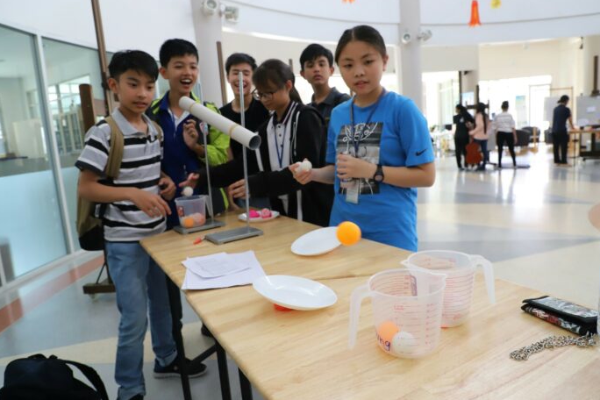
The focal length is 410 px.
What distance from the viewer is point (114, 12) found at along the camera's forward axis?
4242 mm

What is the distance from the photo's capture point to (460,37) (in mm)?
9196

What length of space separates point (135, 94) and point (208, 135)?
481 mm

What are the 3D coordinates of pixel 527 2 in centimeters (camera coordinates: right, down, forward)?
(504, -438, 910)

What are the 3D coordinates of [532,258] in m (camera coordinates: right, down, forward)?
(1.80, 0.45, 3.20)

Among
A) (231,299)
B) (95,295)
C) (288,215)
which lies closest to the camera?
(231,299)

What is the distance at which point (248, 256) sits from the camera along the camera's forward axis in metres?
1.29

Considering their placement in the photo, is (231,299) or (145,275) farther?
(145,275)

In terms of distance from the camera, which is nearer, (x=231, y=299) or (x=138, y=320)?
(x=231, y=299)

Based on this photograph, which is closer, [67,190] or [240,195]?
[240,195]

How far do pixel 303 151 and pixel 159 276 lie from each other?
2.85ft

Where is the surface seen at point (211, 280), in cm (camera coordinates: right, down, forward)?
(-24, 22, 111)

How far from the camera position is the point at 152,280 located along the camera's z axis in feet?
6.15

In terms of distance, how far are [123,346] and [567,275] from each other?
2.80 meters

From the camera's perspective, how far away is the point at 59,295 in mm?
3116

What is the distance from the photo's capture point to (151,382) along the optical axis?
193 cm

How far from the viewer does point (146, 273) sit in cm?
169

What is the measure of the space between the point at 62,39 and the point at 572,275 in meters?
4.66

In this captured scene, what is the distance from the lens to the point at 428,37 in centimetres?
819

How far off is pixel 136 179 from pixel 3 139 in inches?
100

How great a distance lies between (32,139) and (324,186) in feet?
9.95

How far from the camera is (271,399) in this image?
615mm

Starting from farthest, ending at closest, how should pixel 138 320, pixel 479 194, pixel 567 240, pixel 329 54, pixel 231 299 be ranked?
pixel 479 194 → pixel 567 240 → pixel 329 54 → pixel 138 320 → pixel 231 299
